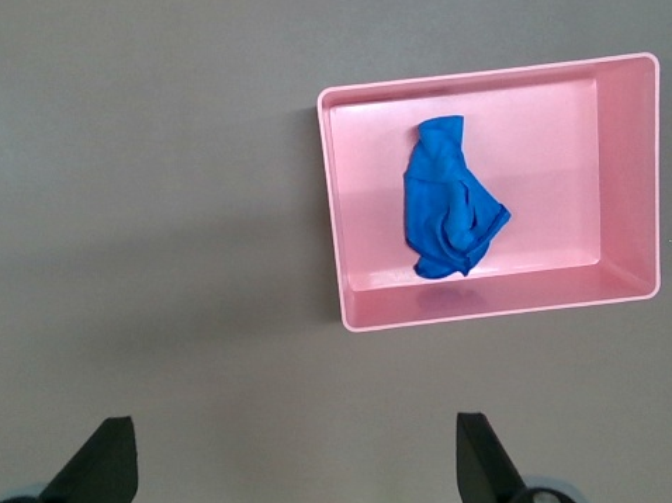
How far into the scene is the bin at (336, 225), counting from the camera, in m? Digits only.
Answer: 0.56
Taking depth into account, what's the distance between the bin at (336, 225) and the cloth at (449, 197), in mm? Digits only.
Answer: 126
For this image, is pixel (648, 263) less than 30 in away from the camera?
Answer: Yes.
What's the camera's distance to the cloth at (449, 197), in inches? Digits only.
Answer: 23
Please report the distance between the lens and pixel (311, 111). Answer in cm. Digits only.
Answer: 60
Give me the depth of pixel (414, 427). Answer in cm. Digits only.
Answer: 69
